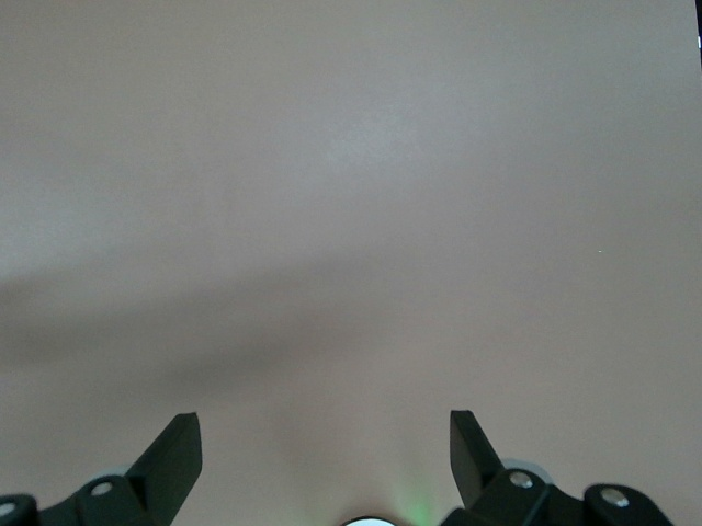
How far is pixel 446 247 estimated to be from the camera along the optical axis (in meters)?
0.648

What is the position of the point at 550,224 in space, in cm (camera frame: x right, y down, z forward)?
(30.0, -6.2, 64.6)

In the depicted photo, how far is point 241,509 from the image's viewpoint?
71.3 cm

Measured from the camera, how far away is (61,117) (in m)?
0.598

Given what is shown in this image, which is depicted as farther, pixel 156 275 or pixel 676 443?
pixel 676 443

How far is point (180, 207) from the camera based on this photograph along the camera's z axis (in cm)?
62.5

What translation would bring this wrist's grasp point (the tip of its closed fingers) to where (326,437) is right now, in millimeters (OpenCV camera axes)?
(-34, 225, 533)

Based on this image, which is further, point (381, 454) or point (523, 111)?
point (381, 454)

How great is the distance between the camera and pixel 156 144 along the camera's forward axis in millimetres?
608

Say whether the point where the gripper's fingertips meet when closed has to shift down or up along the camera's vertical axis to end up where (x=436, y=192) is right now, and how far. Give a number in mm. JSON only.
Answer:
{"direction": "up", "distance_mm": 168}

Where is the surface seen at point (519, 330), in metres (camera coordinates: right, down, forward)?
(0.264, 0.105, 0.674)

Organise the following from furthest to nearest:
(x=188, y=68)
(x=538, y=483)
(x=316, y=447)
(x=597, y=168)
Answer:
(x=316, y=447), (x=597, y=168), (x=188, y=68), (x=538, y=483)

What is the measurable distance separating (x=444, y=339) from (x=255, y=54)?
1.665 ft

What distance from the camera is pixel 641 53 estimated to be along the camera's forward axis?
1.996 ft

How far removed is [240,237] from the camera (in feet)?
2.087

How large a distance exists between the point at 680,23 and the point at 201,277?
2.588ft

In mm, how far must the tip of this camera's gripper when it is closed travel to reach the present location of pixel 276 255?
496

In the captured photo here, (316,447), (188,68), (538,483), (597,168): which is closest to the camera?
(538,483)

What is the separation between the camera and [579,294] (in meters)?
0.667

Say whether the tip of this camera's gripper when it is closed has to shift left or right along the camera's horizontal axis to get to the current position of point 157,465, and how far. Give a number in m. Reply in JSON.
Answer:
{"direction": "left", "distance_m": 0.044}

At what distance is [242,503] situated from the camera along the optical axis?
71.2 cm

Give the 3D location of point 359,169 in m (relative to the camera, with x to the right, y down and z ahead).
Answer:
(0.008, -0.140, 0.624)

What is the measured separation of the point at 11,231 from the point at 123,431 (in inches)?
13.81

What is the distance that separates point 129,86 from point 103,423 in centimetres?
52.3

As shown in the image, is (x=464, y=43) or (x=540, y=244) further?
(x=540, y=244)

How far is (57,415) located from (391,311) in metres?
0.559

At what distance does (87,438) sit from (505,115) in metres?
0.826
